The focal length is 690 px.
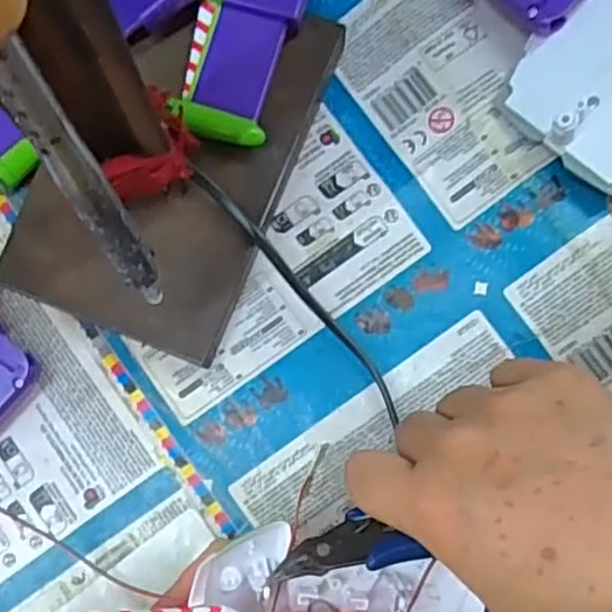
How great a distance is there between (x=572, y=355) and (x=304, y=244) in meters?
0.126

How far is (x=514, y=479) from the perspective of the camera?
19.7 centimetres

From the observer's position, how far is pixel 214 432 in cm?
29.9

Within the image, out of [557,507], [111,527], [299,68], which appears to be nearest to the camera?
[557,507]

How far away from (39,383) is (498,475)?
205 mm

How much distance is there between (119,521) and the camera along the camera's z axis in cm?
29.0

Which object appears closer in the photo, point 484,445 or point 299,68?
point 484,445

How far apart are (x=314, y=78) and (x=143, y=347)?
0.138 meters

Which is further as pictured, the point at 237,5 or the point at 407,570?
the point at 237,5

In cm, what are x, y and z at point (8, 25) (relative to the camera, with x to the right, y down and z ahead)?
(-5.5, -5.1, 13.7)

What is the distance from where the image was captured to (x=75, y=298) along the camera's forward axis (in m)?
0.299

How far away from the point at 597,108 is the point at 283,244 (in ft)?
0.461

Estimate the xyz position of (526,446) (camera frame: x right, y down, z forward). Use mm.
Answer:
(65, 42, 200)

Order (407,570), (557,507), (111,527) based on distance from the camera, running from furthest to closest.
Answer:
(111,527) > (407,570) > (557,507)

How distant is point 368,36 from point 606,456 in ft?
0.727

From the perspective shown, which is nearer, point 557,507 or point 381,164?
point 557,507

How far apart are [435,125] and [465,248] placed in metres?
0.056

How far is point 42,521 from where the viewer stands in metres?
0.290

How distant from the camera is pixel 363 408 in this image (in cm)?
29.7

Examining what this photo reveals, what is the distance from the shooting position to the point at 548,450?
198mm

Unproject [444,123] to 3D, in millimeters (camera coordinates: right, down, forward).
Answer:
(60, -78, 323)

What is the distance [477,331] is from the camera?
0.306 m

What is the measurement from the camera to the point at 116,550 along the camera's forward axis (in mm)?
285
